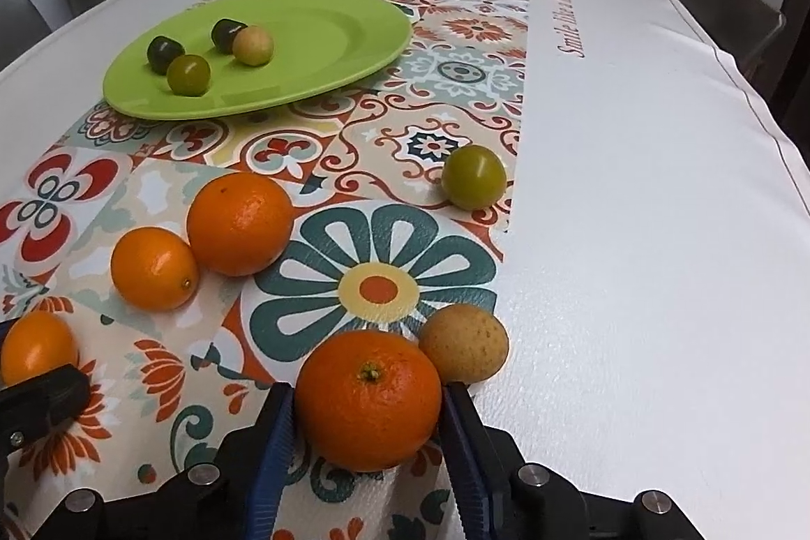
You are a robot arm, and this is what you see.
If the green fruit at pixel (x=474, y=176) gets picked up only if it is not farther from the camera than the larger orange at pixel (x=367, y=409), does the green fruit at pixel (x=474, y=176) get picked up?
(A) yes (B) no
B
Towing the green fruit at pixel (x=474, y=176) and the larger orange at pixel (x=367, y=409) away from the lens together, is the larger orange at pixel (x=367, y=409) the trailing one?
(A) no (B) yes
B
